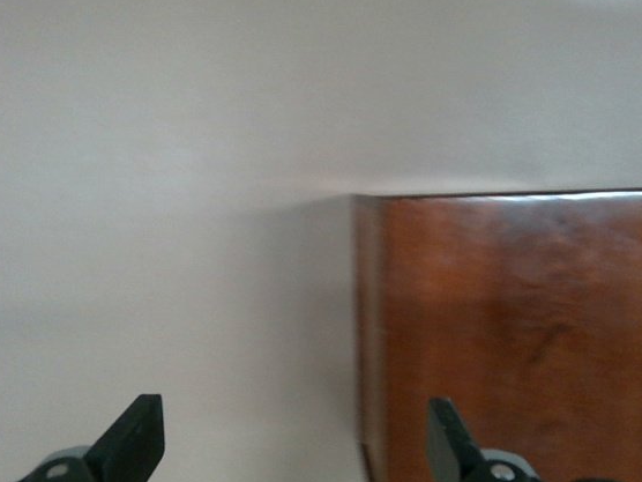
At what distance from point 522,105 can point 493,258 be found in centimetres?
29.5

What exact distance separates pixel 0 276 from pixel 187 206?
0.861 feet

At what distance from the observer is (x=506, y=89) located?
1.866 feet

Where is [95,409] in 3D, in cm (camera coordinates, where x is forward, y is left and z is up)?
(60.1, 30.8, -23.0)

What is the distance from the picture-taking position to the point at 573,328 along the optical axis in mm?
383

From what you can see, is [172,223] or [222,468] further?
[222,468]

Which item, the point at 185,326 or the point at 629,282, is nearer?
the point at 629,282

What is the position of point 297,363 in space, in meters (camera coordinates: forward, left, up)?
(0.602, 0.032, -0.166)

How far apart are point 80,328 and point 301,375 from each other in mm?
301

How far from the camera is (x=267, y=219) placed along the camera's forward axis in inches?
22.81

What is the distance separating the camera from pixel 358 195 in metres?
0.532

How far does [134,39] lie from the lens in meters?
0.549

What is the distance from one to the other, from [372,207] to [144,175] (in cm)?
32.1

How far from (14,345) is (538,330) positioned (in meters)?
0.633

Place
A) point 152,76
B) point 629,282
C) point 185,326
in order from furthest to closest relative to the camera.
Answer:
1. point 185,326
2. point 152,76
3. point 629,282

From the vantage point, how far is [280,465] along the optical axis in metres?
0.619

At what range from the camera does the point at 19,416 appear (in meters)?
0.599

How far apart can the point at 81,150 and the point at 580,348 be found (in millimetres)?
594

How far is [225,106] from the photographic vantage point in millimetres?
561

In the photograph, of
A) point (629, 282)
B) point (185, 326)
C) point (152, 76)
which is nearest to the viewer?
point (629, 282)

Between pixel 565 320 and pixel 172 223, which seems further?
pixel 172 223

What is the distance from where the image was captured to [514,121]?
0.574 meters

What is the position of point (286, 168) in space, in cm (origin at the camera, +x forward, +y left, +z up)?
(57.2, 4.3, 9.2)
